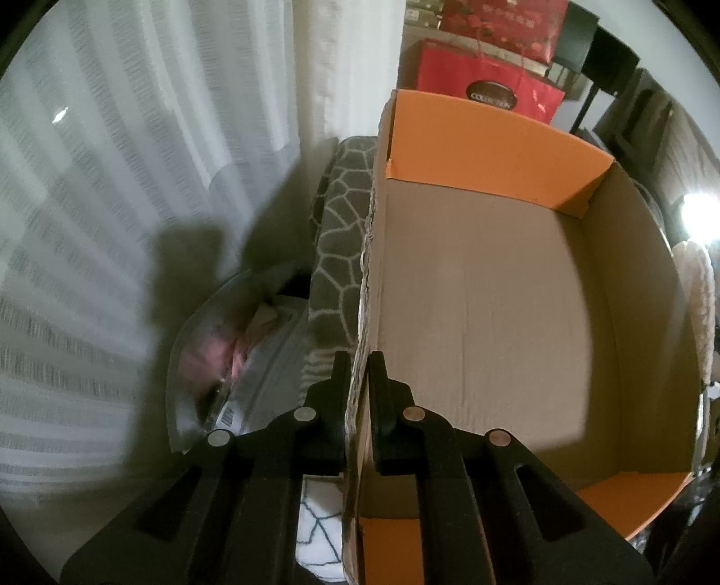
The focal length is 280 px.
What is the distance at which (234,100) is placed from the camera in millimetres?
199

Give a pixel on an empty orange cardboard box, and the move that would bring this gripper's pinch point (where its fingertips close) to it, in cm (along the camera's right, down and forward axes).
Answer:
(495, 315), offset (10.3, -1.7, 5.9)

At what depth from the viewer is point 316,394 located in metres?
0.09

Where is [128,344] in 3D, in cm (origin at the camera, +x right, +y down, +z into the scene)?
(-25.1, 5.8, 22.1)

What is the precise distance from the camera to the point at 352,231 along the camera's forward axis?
222 millimetres

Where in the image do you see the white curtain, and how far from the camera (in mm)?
(134,179), 163 mm

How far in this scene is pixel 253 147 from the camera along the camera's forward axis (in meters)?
0.26

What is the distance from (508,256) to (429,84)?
0.45m

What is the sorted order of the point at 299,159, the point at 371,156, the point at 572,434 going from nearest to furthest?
the point at 572,434 → the point at 371,156 → the point at 299,159

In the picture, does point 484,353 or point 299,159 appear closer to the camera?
point 484,353

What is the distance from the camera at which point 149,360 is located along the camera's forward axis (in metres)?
0.27

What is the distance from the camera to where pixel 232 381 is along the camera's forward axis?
448 mm

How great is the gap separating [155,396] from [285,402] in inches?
8.33

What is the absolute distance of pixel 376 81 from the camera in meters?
0.33

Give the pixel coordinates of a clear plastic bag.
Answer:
[234, 351]

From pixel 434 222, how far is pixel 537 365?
0.474 ft

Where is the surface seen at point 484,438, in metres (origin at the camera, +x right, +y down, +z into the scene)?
(0.037, 0.043, 0.066)

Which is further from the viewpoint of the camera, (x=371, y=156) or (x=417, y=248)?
(x=371, y=156)

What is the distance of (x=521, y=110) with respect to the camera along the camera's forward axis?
0.43m

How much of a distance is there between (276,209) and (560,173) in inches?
13.88
